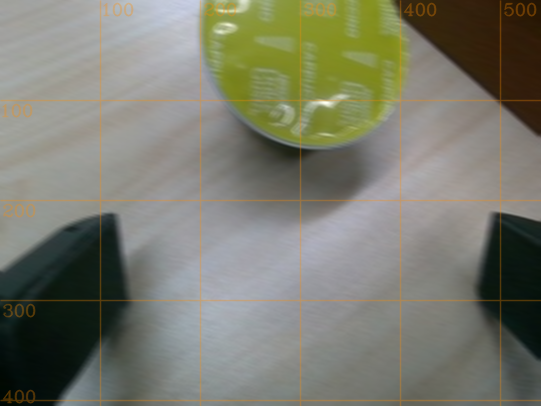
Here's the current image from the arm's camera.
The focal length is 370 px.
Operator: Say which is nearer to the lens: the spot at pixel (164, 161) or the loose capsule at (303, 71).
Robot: the loose capsule at (303, 71)
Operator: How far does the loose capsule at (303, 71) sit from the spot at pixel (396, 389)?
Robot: 82 mm
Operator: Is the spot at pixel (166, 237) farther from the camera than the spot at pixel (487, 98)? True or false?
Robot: false
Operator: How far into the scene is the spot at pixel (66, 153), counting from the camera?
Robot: 119 mm
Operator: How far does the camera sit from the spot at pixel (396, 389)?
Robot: 91 mm
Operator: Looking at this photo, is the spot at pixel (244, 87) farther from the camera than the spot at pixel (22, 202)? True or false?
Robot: false
